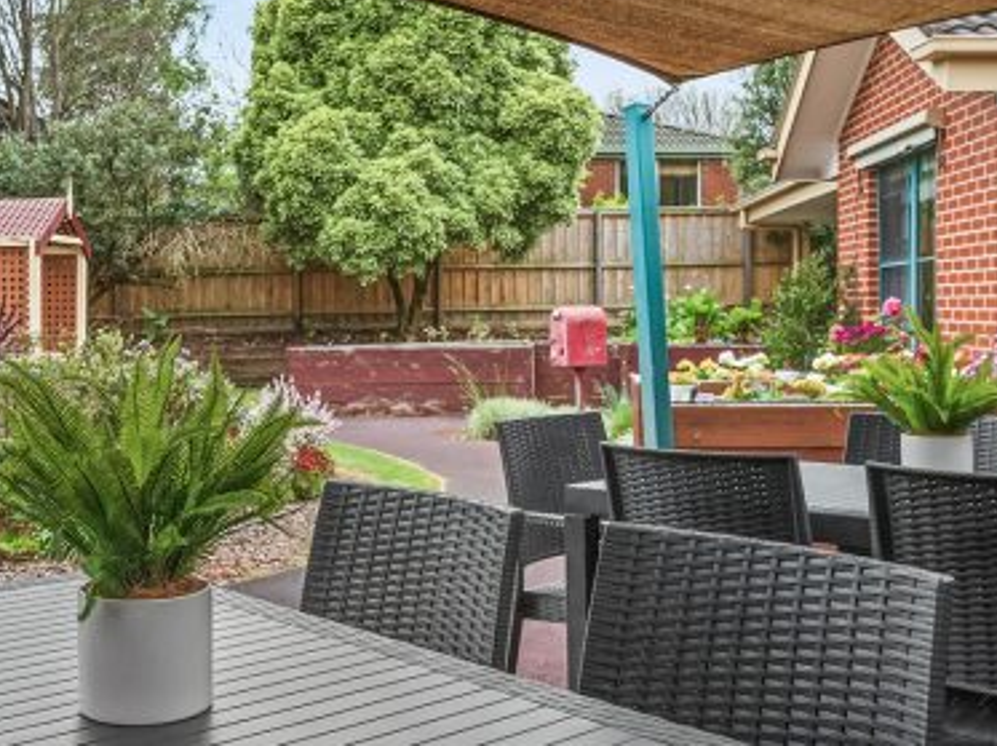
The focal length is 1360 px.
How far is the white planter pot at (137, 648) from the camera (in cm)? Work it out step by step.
Endpoints: (145, 598), (145, 727)
Real span ≈ 15.4 cm
Span in pixels = 727 - 598 = 129 px
Distance from the camera = focal length · real span / span in pixels = 1360 · 15.4 / 129 = 162.4 cm
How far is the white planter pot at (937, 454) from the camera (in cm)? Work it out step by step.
Endpoints: (899, 452), (974, 452)
Real span ≈ 17.6 cm
Span in pixels = 974 - 899 = 75 px
Distance from the camera = focal length · real span / span in pixels = 1360 · 17.6 / 75 = 319.1 cm
